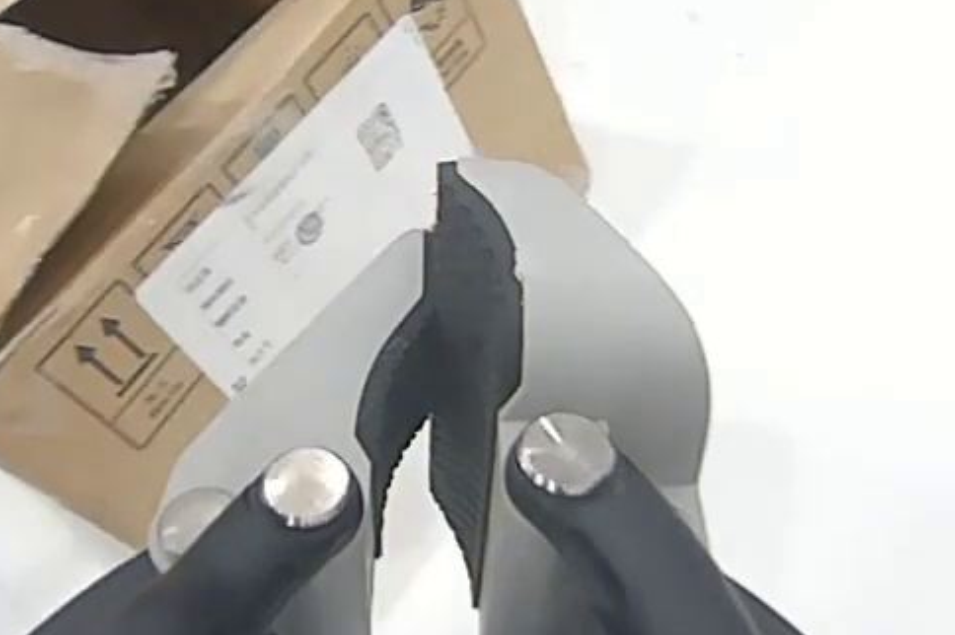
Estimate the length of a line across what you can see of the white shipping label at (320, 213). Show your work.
Physical size ≈ 12.3 cm
Edges: (185, 350), (444, 90)
Apparent size = √((444 − 185)² + (350 − 90)²) = 367 px
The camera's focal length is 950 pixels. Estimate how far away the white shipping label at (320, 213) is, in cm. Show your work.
Distance from the camera = focal length × physical size / apparent size = 950 × 12.3 / 367 = 31.8 cm
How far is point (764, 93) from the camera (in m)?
0.421
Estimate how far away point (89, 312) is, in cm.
26.2
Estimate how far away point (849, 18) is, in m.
0.430
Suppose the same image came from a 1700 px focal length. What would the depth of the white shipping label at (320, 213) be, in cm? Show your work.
Distance from the camera = focal length × physical size / apparent size = 1700 × 12.3 / 367 = 57.0 cm
